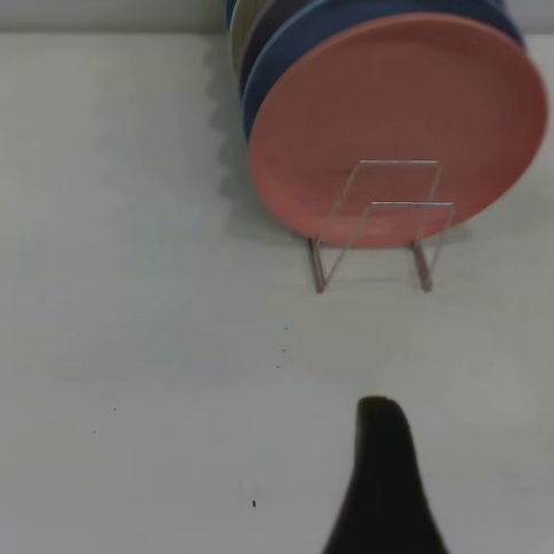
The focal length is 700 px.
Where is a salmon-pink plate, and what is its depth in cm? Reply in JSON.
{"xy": [439, 87], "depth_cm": 41.8}
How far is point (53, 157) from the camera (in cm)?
51.9
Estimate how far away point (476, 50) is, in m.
0.396
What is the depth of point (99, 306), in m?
0.458
